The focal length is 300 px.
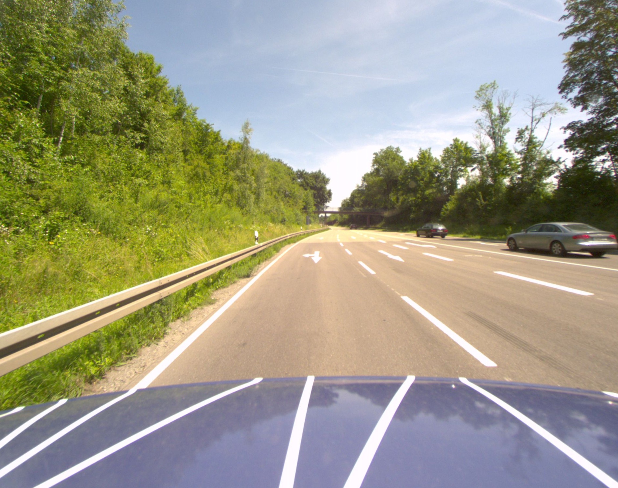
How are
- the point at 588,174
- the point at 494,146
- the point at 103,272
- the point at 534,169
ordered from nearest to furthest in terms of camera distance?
the point at 103,272
the point at 588,174
the point at 534,169
the point at 494,146

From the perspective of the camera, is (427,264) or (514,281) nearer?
(514,281)

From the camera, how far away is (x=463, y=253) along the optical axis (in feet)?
51.1

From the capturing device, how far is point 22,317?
517 centimetres

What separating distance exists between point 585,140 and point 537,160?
556cm

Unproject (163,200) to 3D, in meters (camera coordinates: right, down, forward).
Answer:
(-7.67, -2.33, 15.60)

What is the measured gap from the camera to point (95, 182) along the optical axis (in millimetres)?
11927

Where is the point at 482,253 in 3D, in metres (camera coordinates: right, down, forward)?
(8.93, 0.47, 15.21)

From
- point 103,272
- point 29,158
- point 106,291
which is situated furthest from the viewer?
point 29,158

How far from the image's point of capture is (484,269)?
34.3 ft

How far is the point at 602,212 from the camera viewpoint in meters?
20.6

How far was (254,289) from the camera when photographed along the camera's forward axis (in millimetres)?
7827

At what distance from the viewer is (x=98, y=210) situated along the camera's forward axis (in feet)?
31.6

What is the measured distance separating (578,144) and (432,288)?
2281 centimetres

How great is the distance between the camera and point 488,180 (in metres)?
35.8

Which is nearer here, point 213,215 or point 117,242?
point 117,242

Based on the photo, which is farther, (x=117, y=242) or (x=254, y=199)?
(x=254, y=199)

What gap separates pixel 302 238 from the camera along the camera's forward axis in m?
32.0

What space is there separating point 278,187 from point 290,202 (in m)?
9.45

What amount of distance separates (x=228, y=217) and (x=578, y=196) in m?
27.6

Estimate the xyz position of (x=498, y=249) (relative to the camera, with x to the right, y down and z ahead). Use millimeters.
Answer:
(10950, 308, 17054)

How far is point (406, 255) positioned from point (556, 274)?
692 cm

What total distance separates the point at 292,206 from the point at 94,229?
180 feet
